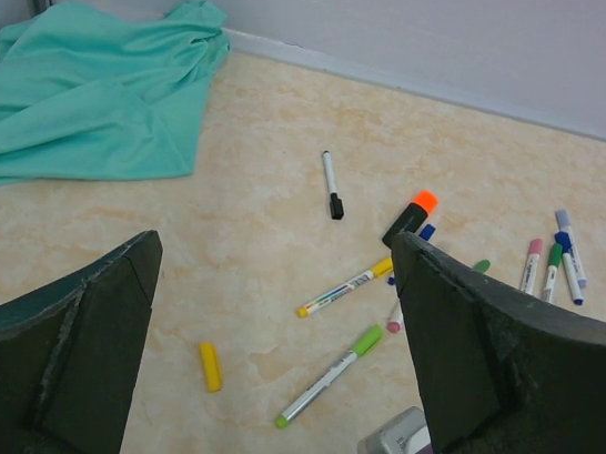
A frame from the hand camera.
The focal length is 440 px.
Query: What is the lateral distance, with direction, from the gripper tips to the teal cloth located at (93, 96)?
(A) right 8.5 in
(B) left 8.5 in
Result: (B) left 8.5 in
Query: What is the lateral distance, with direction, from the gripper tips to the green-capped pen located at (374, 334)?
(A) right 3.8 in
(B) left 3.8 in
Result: (A) right 3.8 in
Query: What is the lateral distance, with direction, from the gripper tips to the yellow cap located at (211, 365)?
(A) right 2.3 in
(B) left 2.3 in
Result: (B) left 2.3 in
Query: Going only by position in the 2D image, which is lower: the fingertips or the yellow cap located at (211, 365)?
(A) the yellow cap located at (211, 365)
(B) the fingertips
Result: (A) the yellow cap located at (211, 365)
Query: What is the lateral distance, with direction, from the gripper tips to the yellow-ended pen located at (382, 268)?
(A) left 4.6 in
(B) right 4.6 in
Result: (B) right 4.6 in
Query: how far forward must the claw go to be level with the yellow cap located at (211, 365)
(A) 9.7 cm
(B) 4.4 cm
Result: (B) 4.4 cm
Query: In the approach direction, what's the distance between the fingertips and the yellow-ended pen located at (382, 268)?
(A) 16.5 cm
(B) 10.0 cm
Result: (A) 16.5 cm
